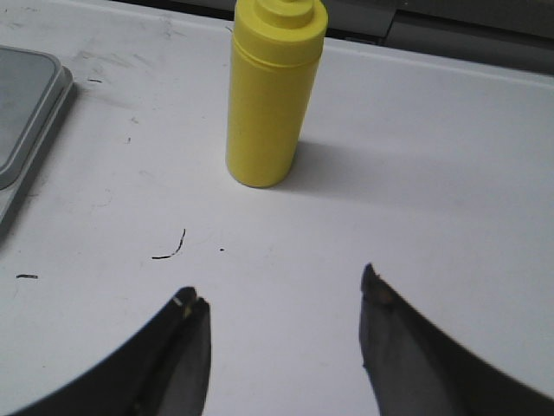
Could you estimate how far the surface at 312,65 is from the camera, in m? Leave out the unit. 0.282
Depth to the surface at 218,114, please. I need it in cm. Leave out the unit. 43.6
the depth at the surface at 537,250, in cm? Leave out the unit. 39.8
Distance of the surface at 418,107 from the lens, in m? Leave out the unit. 0.482
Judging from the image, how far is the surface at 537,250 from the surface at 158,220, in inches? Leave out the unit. 13.6
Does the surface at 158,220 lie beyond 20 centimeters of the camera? yes
